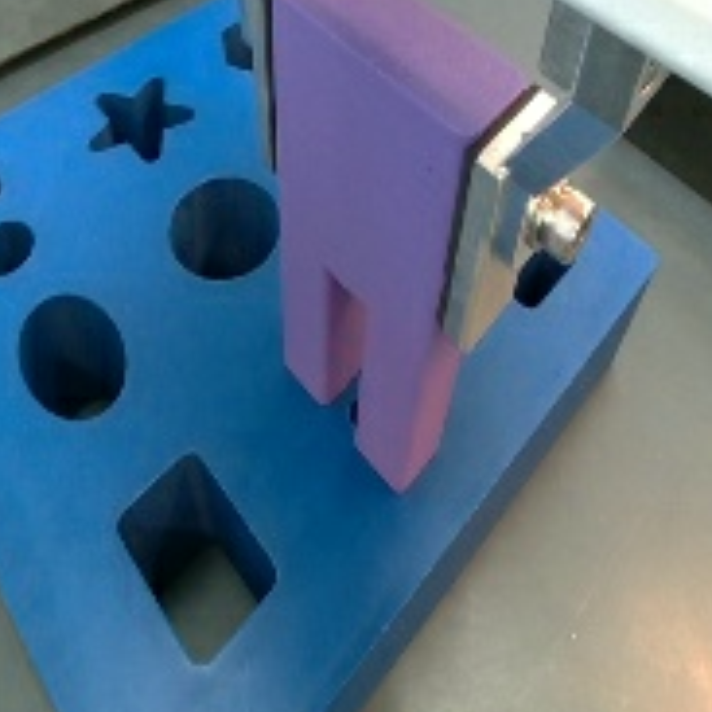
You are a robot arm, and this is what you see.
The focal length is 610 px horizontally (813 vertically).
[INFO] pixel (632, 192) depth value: 333 mm.
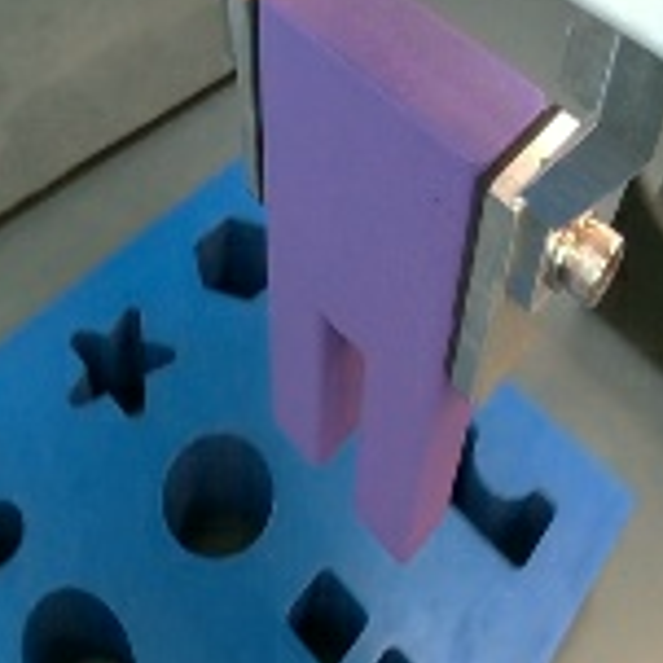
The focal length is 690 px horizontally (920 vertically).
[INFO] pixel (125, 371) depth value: 320 mm.
